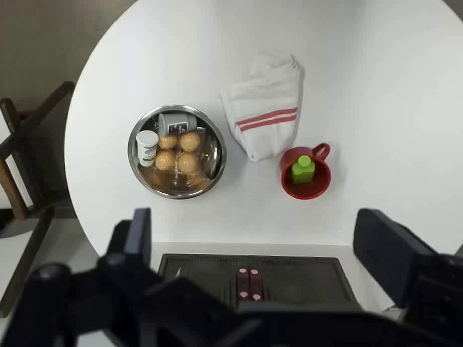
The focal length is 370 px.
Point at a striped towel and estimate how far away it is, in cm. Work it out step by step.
Pixel: (269, 98)
Edge pixels: (257, 161), (264, 52)
Size in the image = √((264 − 257)² + (161 − 52)²) = 109 px
True size ≈ 21.1 cm
Distance from the camera = focal length × true size / size in the image = 370 × 21.1 / 109 = 71.6 cm
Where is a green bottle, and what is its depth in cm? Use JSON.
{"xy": [302, 172], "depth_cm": 72.6}
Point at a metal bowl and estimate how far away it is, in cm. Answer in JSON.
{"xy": [177, 195], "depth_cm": 78.2}
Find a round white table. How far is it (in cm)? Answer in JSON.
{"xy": [403, 125], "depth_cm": 72.8}
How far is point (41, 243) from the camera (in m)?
1.444
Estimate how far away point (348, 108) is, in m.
0.729
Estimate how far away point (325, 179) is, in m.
0.726
